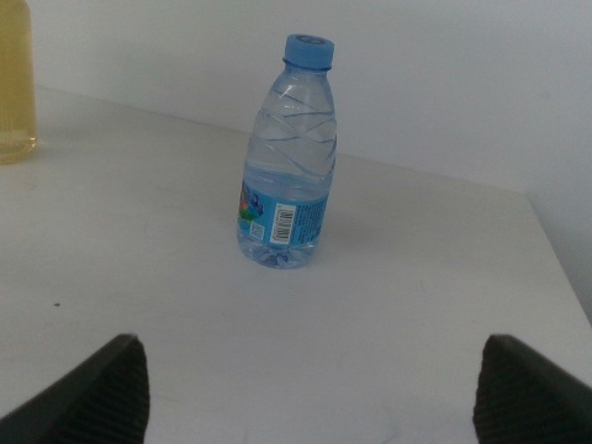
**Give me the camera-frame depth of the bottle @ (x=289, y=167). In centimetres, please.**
38 centimetres

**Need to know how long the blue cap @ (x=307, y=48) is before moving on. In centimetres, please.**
3 centimetres

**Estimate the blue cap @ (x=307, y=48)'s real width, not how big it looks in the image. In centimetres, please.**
2 centimetres

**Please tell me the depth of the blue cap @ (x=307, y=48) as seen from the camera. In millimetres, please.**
350 millimetres

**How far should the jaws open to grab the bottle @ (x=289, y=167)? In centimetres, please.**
6 centimetres

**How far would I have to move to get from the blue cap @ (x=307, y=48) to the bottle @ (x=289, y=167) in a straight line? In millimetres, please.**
78 millimetres

